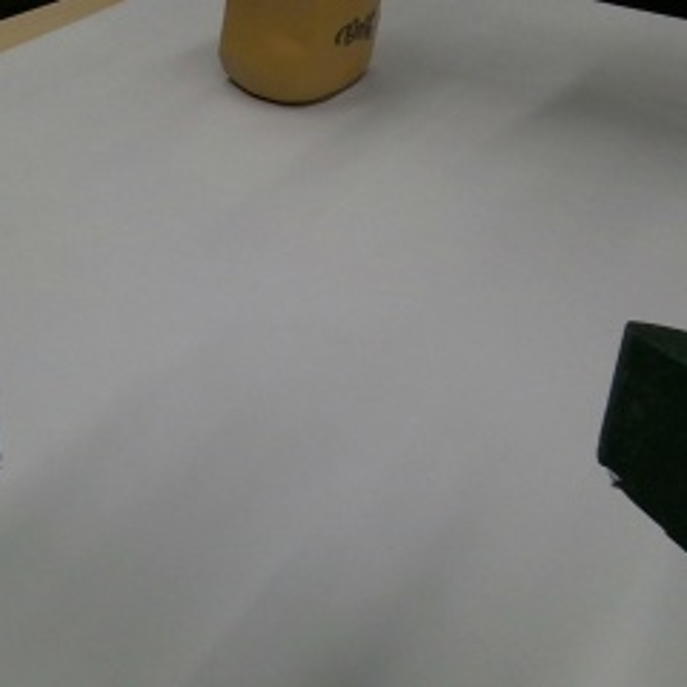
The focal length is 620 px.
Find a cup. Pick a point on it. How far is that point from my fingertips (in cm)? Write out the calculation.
Where the fingertips would meet: pixel (310, 354), depth ~ 11.2 cm
Cup: pixel (299, 50), depth ~ 29.2 cm
Forward = object depth - fingertip depth = 29.2 - 11.2 = 18.0 cm
Right of the fingertips ~ 1.1 cm
Down from the fingertips ~ -14.0 cm
Distance = sqrt(forward**2 + right**2 + down**2) = sqrt(18.0**2 + 1.1**2 + (-14.0)**2) = 22.8 cm
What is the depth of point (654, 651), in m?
0.140
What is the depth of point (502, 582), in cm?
15.0
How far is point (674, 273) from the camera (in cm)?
23.2
